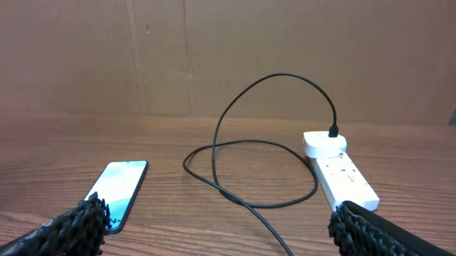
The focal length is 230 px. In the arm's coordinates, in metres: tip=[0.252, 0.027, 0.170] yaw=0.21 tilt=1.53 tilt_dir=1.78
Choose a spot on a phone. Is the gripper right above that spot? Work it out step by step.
Phone: at (116, 185)
Going straight down, the gripper lands: below the picture
Error right in the picture ≈ -0.182 m
Error up in the picture ≈ 0.221 m
Picture right, in the arm's axes = (cos(yaw), sin(yaw)) = (cos(0.21), sin(0.21)) = (0.978, 0.208)
Picture up, in the arm's axes = (-sin(yaw), cos(yaw)) = (-0.208, 0.978)
Move = error right × picture right + error up × picture up = -0.182 × (0.978, 0.208) + 0.221 × (-0.208, 0.978) = (-0.224, 0.178) m
Target = tip + move = (0.252, 0.027) + (-0.224, 0.178) = (0.028, 0.205) m
Distance to move = √((-0.224)² + 0.178²) = 0.286 m
Lined up (within 0.02 m)? 0.286 ≥ 0.02, so no
